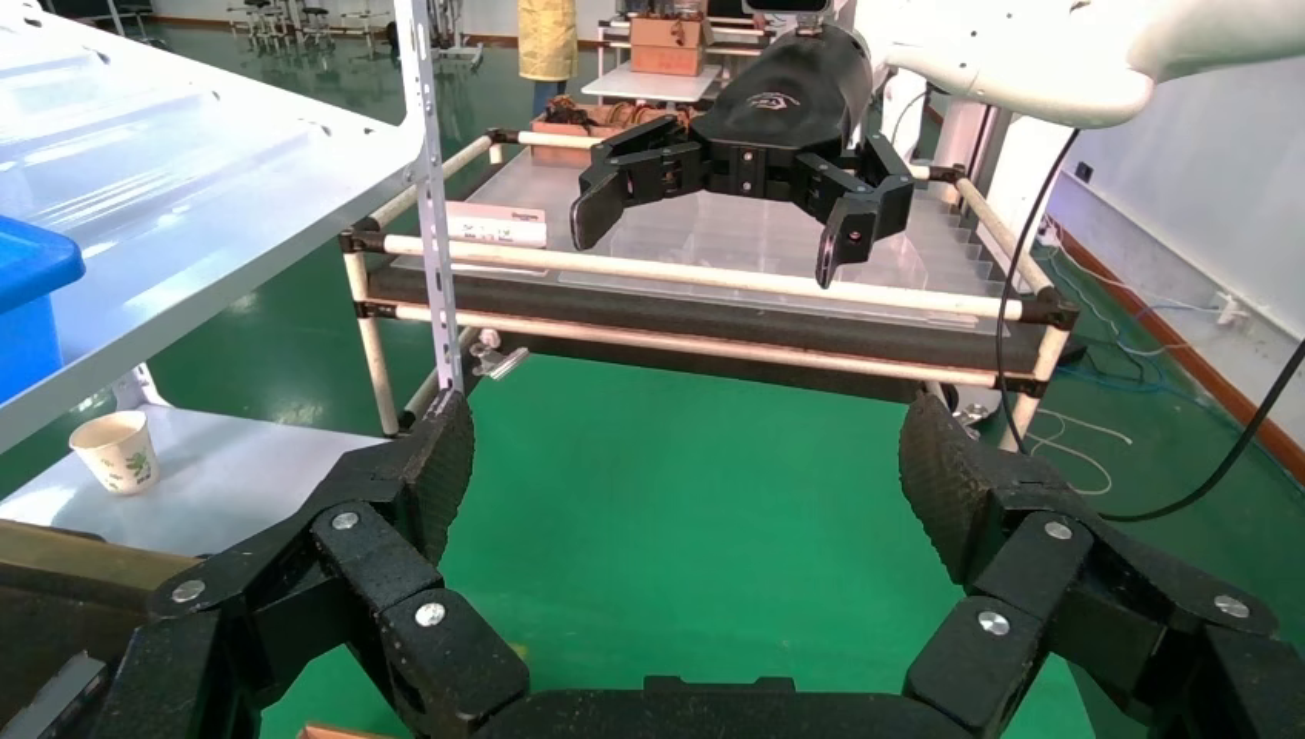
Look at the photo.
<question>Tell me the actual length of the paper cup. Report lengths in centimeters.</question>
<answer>roughly 9.5 cm</answer>
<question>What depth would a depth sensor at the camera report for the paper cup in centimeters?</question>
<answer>roughly 76.3 cm</answer>
